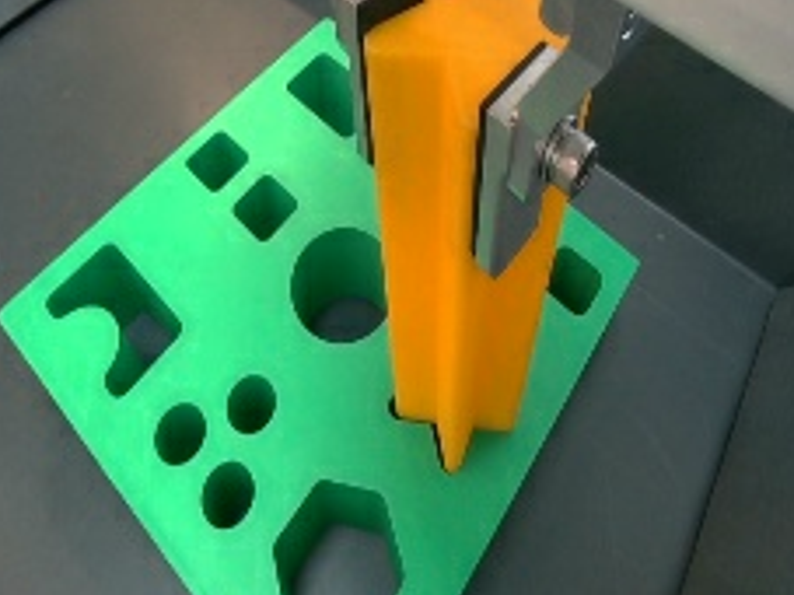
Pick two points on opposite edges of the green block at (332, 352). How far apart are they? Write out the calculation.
Real size ≈ 23.0 cm
Edges: (163, 166), (493, 529)
Apparent size = √((493 - 163)² + (529 - 166)²) = 491 px
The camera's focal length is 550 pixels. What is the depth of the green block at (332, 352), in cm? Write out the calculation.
Distance = focal length · real size / apparent size = 550 · 23.0 / 491 = 25.8 cm
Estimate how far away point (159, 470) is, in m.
0.236
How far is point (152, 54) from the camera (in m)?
0.418
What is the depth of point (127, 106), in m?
0.394
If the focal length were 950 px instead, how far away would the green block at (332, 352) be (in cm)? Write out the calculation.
Distance = focal length · real size / apparent size = 950 · 23.0 / 491 = 44.5 cm
